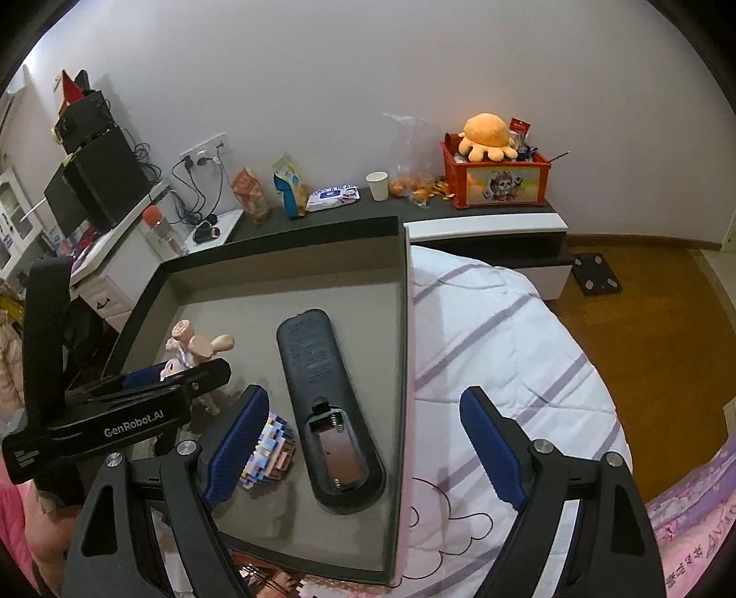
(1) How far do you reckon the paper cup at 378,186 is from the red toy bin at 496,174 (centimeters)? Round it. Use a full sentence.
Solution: A straight line from the paper cup at 378,186 to the red toy bin at 496,174 would be 39 centimetres long.
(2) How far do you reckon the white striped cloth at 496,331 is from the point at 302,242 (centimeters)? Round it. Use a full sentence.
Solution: A straight line from the white striped cloth at 496,331 to the point at 302,242 would be 18 centimetres long.
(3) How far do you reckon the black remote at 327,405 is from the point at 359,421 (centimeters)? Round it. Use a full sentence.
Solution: A straight line from the black remote at 327,405 to the point at 359,421 would be 2 centimetres long.
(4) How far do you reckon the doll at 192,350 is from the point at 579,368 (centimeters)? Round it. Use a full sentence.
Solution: A straight line from the doll at 192,350 to the point at 579,368 would be 27 centimetres long.
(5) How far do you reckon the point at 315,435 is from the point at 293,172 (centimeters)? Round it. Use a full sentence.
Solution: A straight line from the point at 315,435 to the point at 293,172 would be 99 centimetres long.
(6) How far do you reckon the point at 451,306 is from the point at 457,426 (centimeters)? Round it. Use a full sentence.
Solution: A straight line from the point at 451,306 to the point at 457,426 would be 9 centimetres long.
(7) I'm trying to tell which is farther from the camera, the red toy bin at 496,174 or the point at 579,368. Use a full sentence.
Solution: In terms of distance to the camera, between the red toy bin at 496,174 and the point at 579,368 the larger belongs to the red toy bin at 496,174.
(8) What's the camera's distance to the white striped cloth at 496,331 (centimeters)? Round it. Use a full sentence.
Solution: The white striped cloth at 496,331 is at a depth of 19 centimetres.
